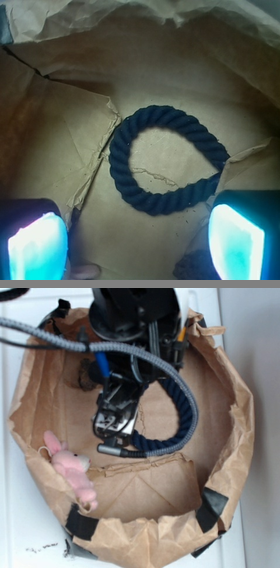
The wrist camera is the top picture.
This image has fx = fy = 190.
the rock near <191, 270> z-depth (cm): 13.6
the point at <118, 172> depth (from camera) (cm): 15.7
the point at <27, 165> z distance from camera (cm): 18.3
